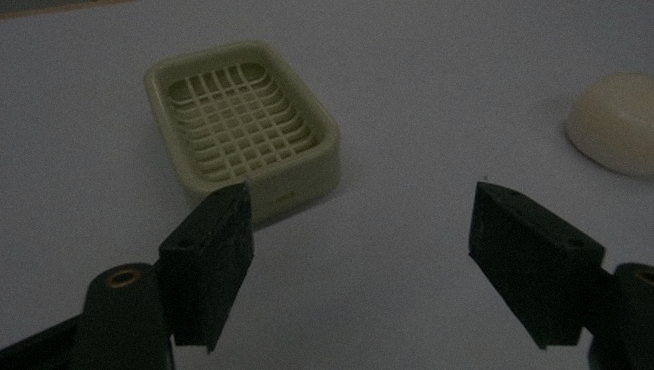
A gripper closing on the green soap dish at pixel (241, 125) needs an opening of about 3.3 inches.
